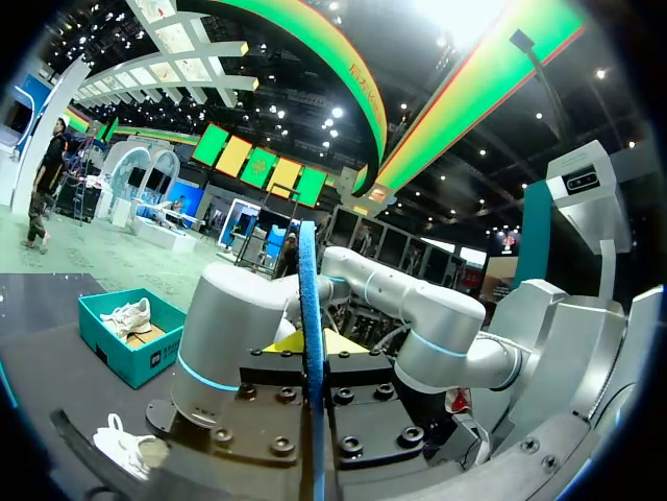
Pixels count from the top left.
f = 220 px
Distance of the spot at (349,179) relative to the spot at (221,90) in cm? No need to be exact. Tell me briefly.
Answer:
Approximately 483 cm.
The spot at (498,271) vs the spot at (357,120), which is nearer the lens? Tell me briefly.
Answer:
Should be the spot at (357,120).
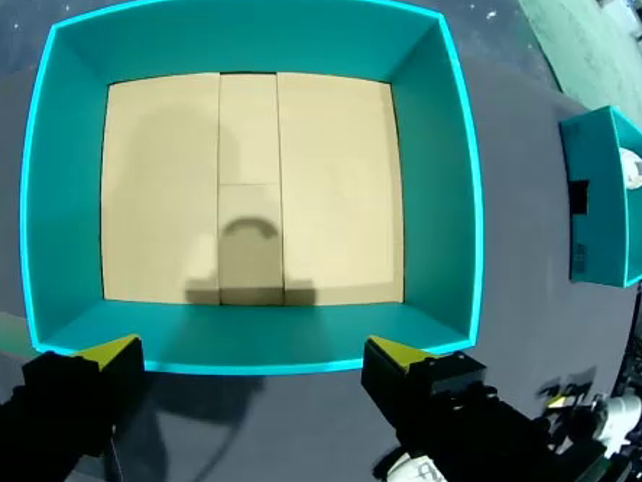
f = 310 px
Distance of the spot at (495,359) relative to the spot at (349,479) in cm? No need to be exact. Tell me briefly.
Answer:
Approximately 29 cm.
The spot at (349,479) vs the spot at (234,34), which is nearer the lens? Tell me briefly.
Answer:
Should be the spot at (234,34).
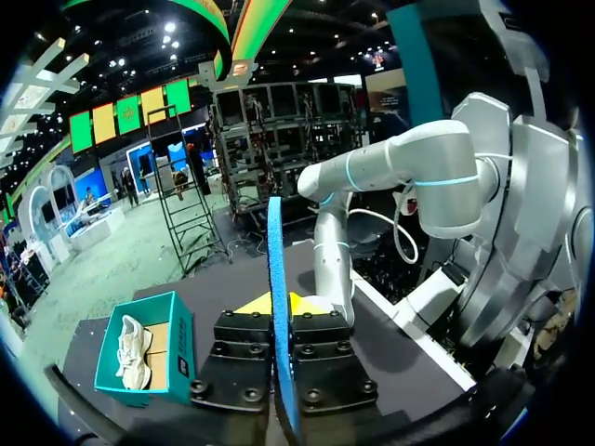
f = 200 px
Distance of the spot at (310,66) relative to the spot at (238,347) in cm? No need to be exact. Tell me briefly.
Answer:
Approximately 708 cm.
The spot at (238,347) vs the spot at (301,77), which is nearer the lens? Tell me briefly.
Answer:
Should be the spot at (238,347).
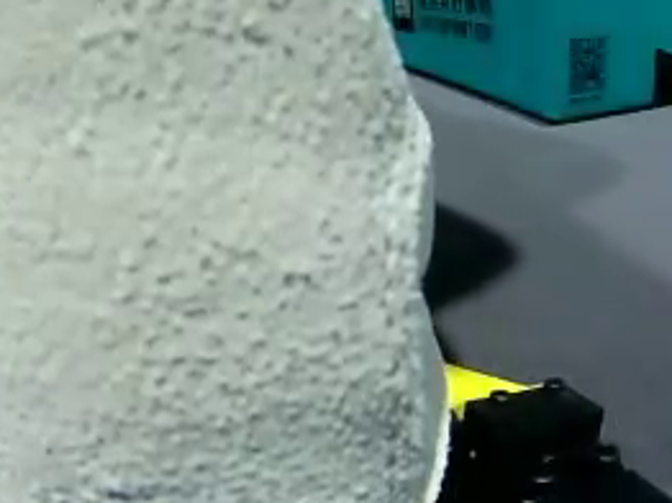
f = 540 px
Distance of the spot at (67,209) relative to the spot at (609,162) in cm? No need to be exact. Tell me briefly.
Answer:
Approximately 33 cm.
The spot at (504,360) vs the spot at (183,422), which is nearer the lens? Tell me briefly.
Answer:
Should be the spot at (183,422).
